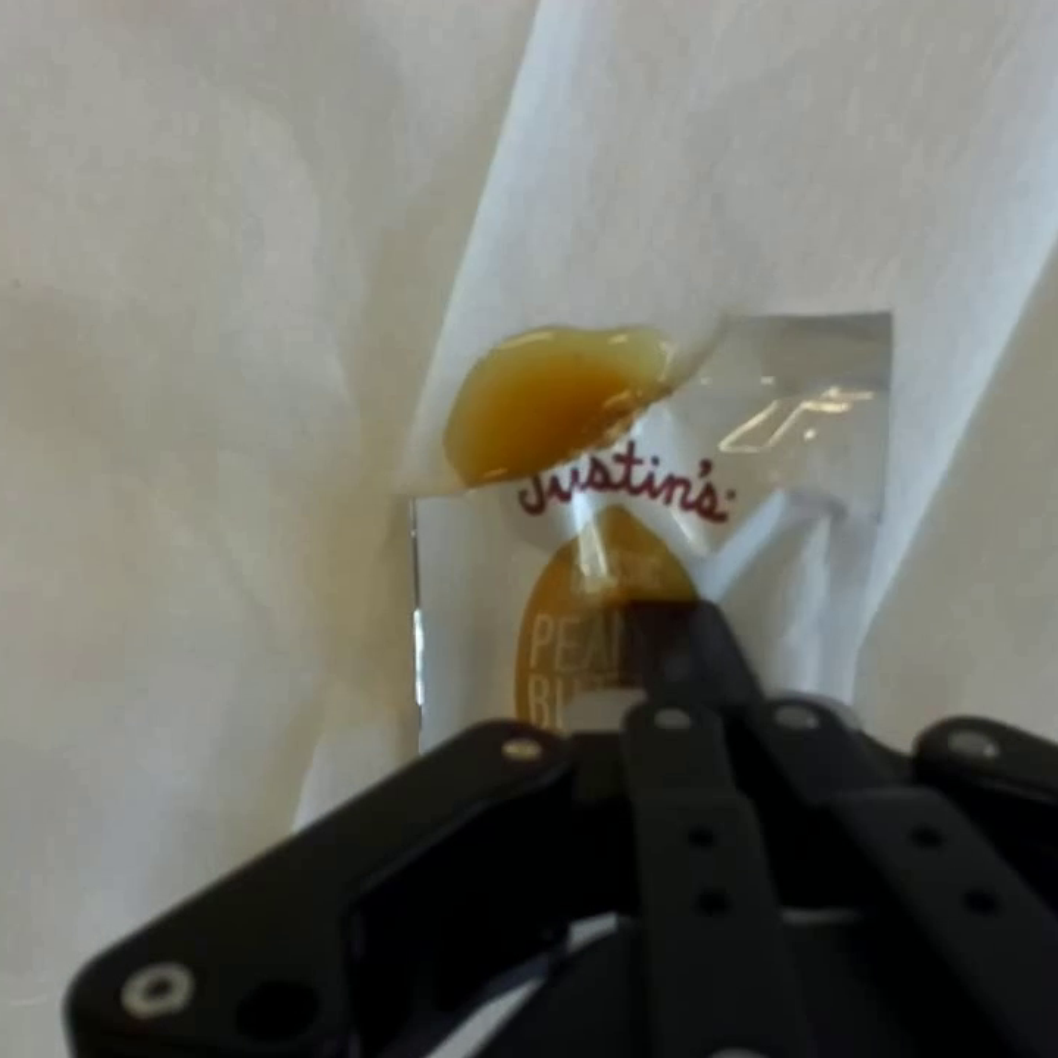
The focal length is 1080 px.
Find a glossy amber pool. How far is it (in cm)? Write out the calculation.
Pixel: (553, 396)
Edge pixels: (442, 440), (668, 345)
Apparent size = √((668 - 442)² + (440 - 345)²) = 245 px
Real size ≈ 3.7 cm
Depth = focal length · real size / apparent size = 1080 · 3.7 / 245 = 16.3 cm
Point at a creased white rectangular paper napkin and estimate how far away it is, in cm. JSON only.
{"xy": [124, 485], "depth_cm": 17.1}
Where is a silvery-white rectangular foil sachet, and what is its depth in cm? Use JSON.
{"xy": [663, 544], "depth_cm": 15.8}
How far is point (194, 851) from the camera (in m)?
0.196
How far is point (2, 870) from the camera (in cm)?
20.0
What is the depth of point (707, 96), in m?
0.146
